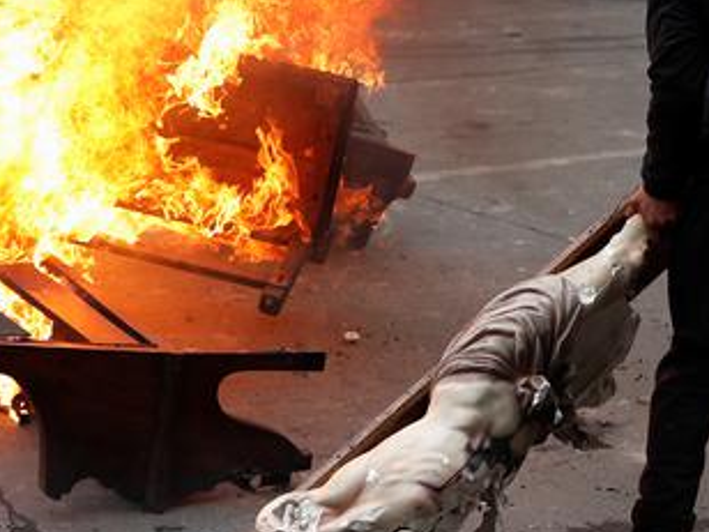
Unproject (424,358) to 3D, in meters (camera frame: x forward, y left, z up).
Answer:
(6.94, -0.26, -0.34)

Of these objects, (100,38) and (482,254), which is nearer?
(100,38)

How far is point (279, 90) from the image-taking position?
6632 millimetres

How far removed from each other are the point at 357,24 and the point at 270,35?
119 cm

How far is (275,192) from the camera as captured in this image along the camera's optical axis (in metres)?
6.70

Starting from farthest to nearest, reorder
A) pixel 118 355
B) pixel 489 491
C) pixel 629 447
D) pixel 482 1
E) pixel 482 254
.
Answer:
pixel 482 1 → pixel 482 254 → pixel 629 447 → pixel 118 355 → pixel 489 491

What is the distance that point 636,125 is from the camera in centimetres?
1140

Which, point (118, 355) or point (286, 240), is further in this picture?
point (286, 240)

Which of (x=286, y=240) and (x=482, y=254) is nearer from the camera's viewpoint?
(x=286, y=240)

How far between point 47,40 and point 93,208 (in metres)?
0.63

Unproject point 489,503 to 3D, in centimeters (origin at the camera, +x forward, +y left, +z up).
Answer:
(429, -31, -54)

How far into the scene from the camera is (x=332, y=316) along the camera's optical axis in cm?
733

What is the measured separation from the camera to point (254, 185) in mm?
6711

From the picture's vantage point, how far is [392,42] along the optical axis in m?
14.0

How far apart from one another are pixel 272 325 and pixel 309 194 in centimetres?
74

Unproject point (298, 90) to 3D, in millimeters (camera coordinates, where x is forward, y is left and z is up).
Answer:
(6620, 202, 629)

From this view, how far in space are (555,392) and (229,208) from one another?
2532mm

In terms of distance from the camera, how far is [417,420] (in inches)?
173

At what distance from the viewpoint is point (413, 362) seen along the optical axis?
22.6ft

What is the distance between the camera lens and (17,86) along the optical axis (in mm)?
6293

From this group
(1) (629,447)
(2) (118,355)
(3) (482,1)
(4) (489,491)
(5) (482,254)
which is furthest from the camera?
(3) (482,1)

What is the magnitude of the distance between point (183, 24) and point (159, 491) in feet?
6.23

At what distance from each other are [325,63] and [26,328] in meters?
1.91
